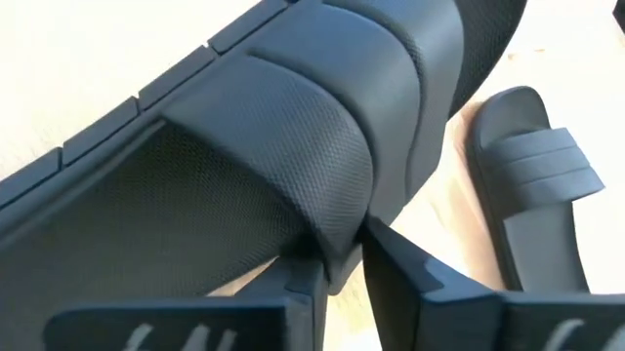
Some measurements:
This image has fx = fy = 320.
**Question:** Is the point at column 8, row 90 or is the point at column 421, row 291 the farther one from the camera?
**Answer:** From the camera's viewpoint, the farther of the point at column 8, row 90 and the point at column 421, row 291 is the point at column 8, row 90.

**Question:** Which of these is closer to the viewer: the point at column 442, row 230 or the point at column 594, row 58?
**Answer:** Between the point at column 442, row 230 and the point at column 594, row 58, the lens is nearest to the point at column 442, row 230.

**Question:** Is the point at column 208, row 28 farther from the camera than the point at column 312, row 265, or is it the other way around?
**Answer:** Comparing the point at column 208, row 28 with the point at column 312, row 265, the object at greater depth is the point at column 208, row 28.

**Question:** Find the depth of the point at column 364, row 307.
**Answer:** The range from the camera to the point at column 364, row 307 is 12.3 inches.

